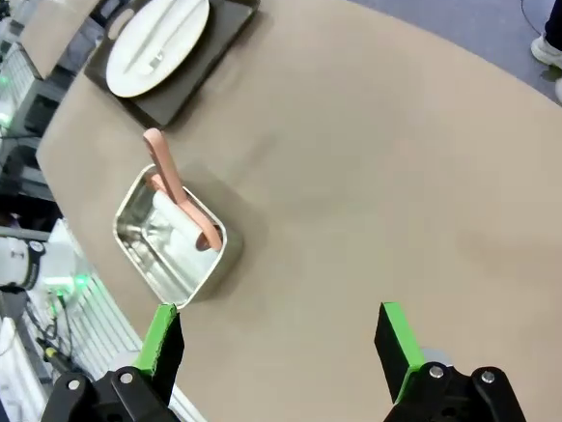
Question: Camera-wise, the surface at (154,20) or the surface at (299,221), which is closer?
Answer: The surface at (299,221) sits closer.

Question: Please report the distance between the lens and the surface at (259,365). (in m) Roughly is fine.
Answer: Approximately 0.40m.

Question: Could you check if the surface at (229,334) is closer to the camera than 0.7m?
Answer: Yes

